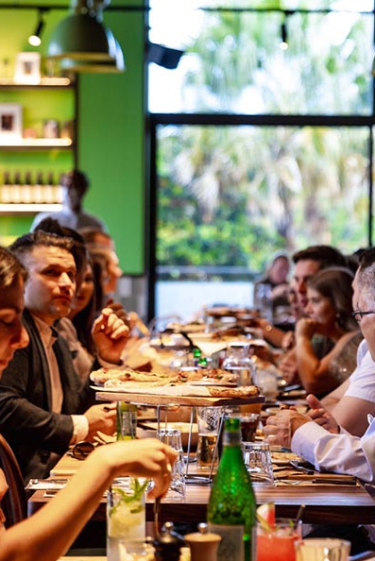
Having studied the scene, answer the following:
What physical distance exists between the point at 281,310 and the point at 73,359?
15.9 feet

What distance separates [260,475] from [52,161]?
8.23 metres

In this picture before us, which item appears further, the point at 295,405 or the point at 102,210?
the point at 102,210

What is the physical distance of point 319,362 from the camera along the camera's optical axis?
6165 mm

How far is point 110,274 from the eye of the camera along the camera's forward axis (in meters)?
8.06

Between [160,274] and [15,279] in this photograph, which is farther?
[160,274]

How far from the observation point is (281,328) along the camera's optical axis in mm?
9517

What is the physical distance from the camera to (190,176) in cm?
1209

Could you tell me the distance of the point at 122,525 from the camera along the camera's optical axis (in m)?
2.62

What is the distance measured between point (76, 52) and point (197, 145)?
4.06m

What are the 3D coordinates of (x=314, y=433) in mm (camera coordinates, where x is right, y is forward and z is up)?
(375, 3859, -451)

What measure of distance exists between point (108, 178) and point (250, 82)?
163cm

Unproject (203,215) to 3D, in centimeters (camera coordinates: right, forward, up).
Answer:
(15, 1216, 61)

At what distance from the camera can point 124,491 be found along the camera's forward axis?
2.66 meters

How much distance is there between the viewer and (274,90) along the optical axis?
39.1 ft

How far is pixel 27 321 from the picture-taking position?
466 centimetres

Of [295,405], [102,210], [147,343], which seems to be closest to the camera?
[295,405]

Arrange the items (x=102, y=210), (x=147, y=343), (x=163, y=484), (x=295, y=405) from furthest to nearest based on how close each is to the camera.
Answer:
(x=102, y=210) > (x=147, y=343) > (x=295, y=405) > (x=163, y=484)

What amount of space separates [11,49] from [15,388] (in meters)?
7.51

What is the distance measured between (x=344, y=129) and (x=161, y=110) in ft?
5.53

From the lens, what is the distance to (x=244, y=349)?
6.37 metres

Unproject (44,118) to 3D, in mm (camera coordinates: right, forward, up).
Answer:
(-1261, 11472, 1432)

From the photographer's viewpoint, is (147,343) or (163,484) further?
(147,343)
